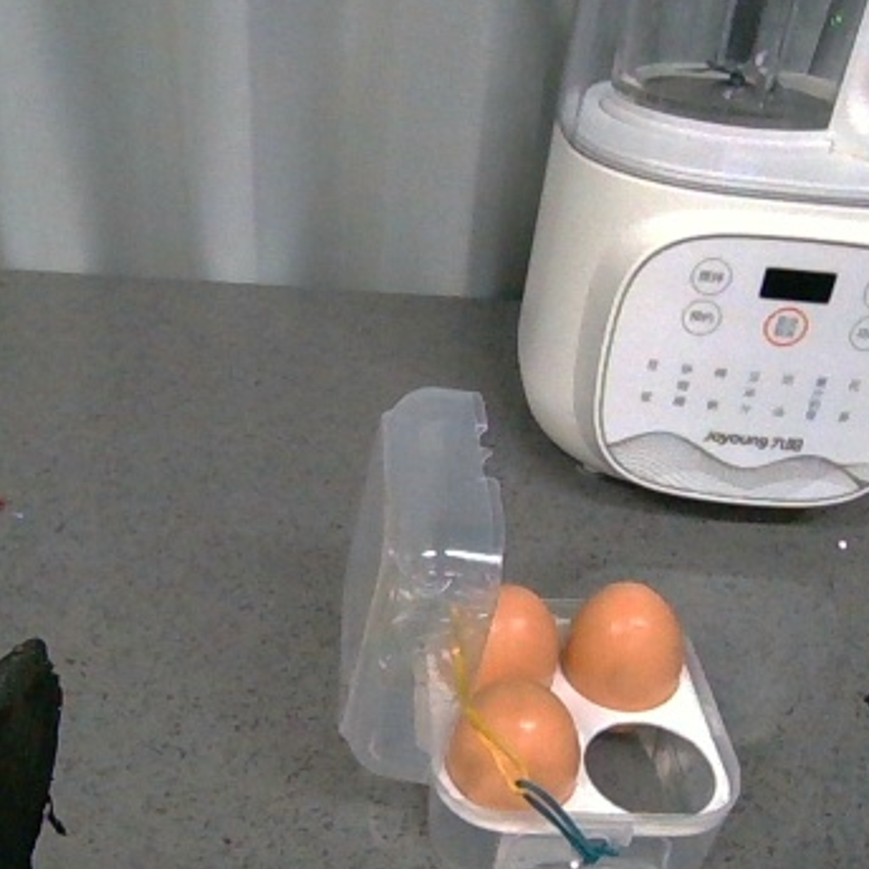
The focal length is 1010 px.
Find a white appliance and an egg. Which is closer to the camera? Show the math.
White appliance: at (802, 21), depth ≈ 50.7 cm
Egg: at (622, 653), depth ≈ 34.3 cm
Depths: 34.3 < 50.7
Closer to the camera: egg
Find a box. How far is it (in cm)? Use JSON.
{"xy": [658, 791], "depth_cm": 32.5}
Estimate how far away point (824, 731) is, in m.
0.392
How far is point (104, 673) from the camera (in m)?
0.394
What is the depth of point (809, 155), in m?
0.439
